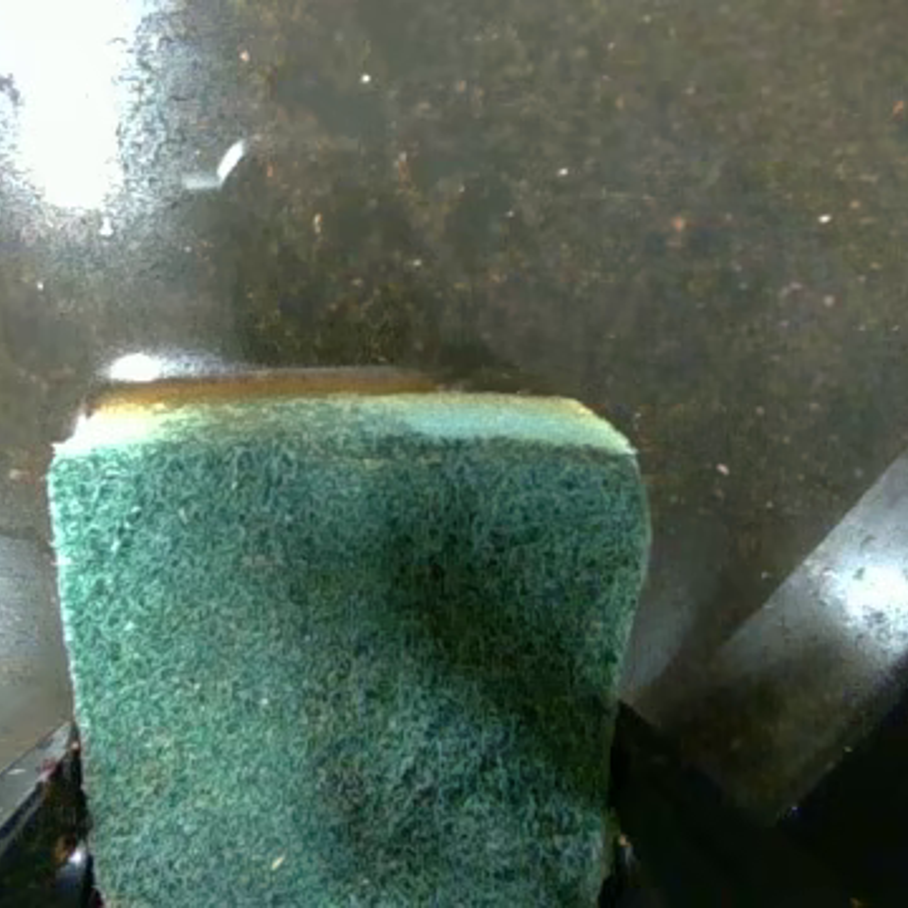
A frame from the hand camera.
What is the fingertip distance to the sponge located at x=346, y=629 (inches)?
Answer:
About 1 in
